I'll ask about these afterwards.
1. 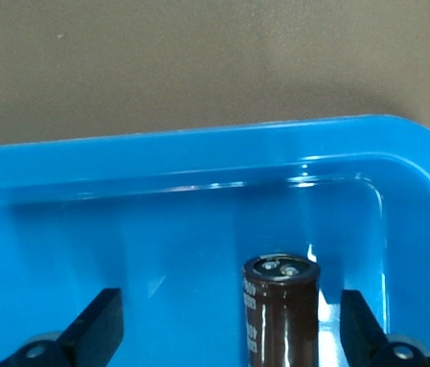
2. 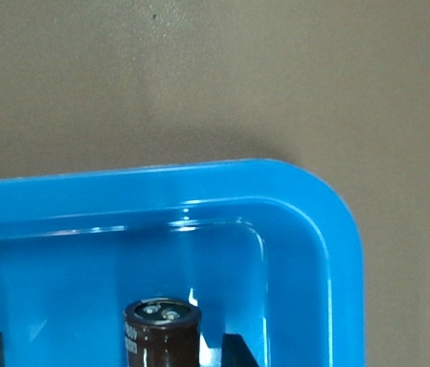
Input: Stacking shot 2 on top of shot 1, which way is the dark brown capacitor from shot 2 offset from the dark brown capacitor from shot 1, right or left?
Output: left
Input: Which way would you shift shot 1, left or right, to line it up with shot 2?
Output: left
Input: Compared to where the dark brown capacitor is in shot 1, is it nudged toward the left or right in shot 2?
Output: left
